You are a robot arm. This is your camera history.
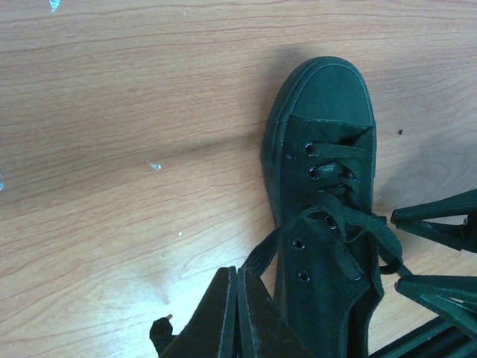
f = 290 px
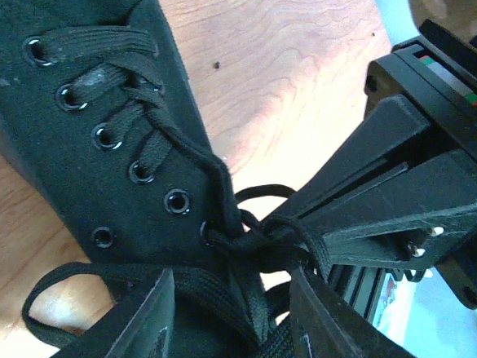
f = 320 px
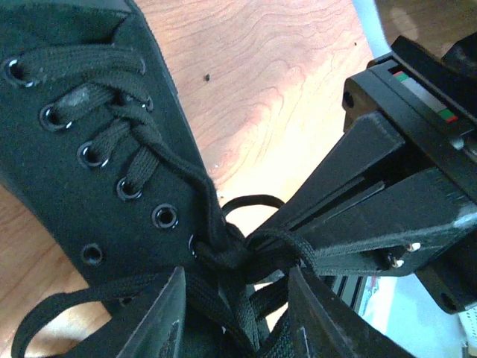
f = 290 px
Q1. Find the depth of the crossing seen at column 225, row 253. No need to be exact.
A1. 105mm, roughly.

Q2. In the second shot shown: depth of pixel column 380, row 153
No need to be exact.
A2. The depth is 112mm.

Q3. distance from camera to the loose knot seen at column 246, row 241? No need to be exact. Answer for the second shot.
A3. I'd estimate 110mm.

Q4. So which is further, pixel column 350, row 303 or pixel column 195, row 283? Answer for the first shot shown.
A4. Probably pixel column 195, row 283.

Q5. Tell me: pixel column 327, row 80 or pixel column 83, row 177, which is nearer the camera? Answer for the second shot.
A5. I'd say pixel column 83, row 177.

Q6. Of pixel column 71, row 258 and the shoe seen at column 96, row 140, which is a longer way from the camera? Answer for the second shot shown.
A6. It would be pixel column 71, row 258.

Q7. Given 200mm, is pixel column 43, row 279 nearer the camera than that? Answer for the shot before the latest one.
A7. yes

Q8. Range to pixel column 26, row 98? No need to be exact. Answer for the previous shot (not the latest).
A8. Maybe 97mm.

